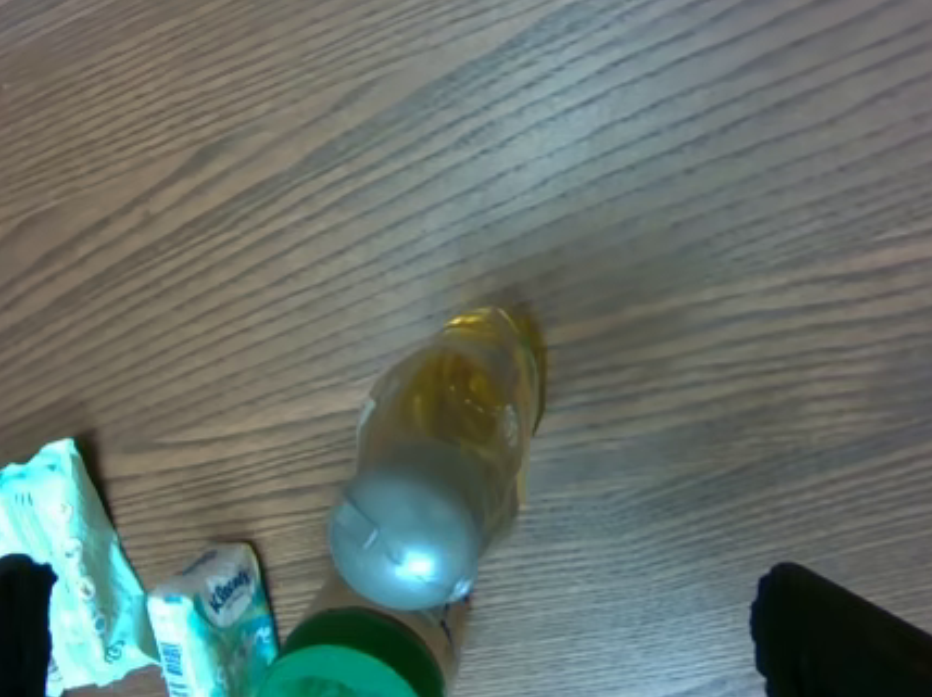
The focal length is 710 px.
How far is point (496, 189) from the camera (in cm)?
28.5
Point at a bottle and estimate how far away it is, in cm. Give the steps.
Position in the image: (361, 676)
Edge pixels: (283, 650), (451, 682)
Apparent size = sqrt((451 - 283)^2 + (682 - 650)^2) = 171 px
Physical size ≈ 6.1 cm
Distance = focal length * physical size / apparent size = 710 * 6.1 / 171 = 25.3 cm
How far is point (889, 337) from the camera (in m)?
0.262
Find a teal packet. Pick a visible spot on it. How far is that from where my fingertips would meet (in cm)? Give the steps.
Where the fingertips would meet: pixel (418, 595), depth ≈ 9.5 cm
Teal packet: pixel (27, 513), depth ≈ 32.2 cm
Forward = object depth - fingertip depth = 32.2 - 9.5 = 22.7 cm
Right of the fingertips ≈ -18.0 cm
Down from the fingertips ≈ 4.6 cm
Total distance = sqrt(forward^2 + right^2 + down^2) = sqrt(22.7^2 + (-18.0)^2 + 4.6^2) = 29.3 cm
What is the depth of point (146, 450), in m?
0.338
